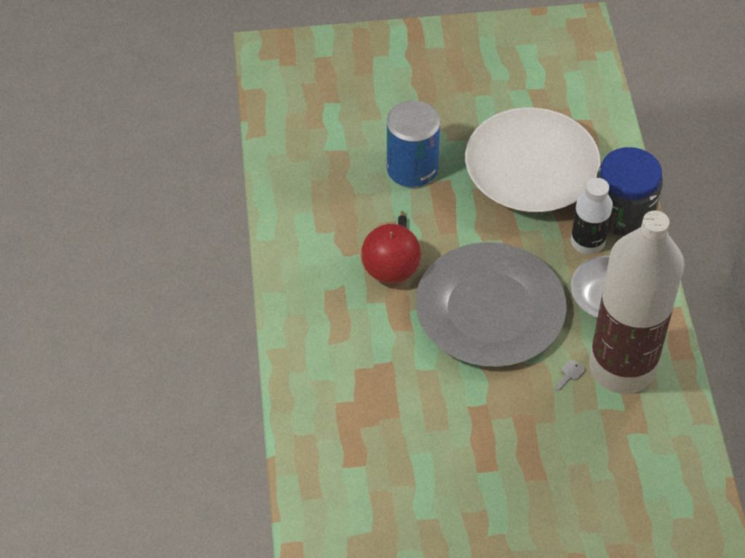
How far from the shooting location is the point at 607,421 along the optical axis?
200.3cm

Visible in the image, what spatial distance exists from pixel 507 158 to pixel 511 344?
12.62 inches

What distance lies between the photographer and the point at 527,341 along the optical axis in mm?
2061

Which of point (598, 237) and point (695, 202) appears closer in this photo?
point (598, 237)

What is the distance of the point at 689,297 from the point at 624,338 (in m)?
1.227

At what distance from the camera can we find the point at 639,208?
6.948 feet

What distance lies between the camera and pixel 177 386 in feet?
9.834

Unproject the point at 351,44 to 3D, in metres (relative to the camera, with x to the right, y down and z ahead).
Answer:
(-0.032, -0.357, 2.386)

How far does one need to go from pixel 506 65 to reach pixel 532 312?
1.483 feet

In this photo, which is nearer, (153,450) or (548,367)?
(548,367)

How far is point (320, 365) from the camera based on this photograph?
6.740 ft

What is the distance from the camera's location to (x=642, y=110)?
339.2cm

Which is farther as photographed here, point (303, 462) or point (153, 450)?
point (153, 450)

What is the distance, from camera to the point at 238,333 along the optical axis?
3.066m

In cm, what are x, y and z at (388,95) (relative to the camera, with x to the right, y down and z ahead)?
(2.3, -27.3, 232.6)

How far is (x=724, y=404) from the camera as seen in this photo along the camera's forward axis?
2967 mm

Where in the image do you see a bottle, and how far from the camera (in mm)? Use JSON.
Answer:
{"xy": [636, 306], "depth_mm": 1866}

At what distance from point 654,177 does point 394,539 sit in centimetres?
60.9
